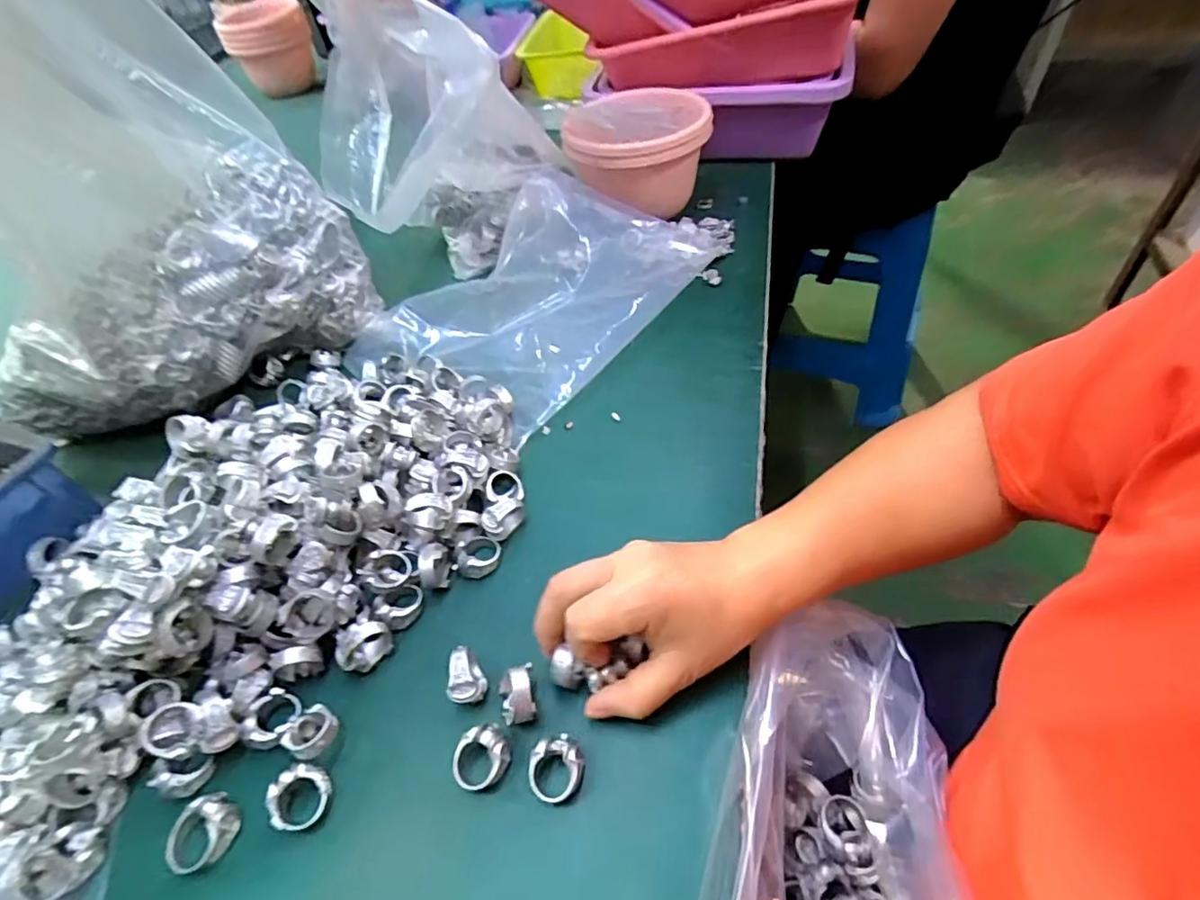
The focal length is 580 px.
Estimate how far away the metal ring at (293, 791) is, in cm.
29.0
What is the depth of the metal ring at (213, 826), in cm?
28.4
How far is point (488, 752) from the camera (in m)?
0.29
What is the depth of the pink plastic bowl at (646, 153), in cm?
57.8
